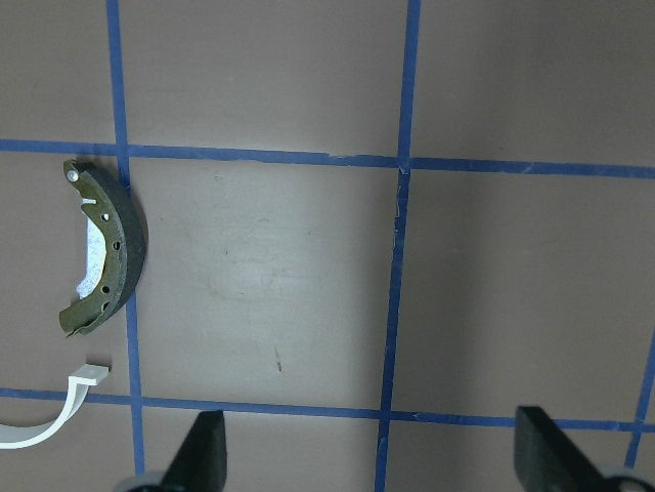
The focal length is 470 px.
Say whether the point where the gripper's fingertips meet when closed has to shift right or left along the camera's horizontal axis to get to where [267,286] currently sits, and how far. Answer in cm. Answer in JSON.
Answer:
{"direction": "left", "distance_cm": 6.9}

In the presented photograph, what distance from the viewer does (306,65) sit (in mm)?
383

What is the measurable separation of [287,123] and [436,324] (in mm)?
221

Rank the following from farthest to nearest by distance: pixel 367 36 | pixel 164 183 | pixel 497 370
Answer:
1. pixel 497 370
2. pixel 164 183
3. pixel 367 36

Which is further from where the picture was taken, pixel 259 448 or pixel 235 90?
pixel 259 448

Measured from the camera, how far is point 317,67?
0.383 metres

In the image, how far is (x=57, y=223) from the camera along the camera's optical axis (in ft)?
1.382

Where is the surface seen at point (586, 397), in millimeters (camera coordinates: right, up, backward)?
(240, -140, -443)

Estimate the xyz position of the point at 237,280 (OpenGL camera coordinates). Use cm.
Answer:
(-8.3, -2.9, -42.8)

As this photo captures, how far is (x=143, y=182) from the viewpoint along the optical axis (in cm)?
41.0

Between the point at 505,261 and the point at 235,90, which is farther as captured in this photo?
the point at 505,261

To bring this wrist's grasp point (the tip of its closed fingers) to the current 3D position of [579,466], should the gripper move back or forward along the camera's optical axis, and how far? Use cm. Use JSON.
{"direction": "back", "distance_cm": 4.9}

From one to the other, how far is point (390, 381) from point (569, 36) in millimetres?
328

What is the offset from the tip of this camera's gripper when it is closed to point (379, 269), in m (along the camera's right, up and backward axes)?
(0.031, 0.039, -0.261)

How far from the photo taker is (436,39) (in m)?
0.375

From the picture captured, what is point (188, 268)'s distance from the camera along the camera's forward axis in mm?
426

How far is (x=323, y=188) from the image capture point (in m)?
0.406

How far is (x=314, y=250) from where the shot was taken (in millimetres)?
419

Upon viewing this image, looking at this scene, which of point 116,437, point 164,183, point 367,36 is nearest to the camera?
point 367,36

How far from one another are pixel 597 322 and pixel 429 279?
0.515 feet

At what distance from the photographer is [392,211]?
40.9cm

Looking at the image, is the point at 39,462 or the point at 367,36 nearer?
the point at 367,36

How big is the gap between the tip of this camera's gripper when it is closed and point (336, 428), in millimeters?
322

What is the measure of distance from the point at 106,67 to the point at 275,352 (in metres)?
0.284

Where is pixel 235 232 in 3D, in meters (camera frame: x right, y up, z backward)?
(-0.083, 0.014, -0.417)

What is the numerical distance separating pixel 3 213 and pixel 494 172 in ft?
1.412

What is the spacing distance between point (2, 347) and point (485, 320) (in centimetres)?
45.5
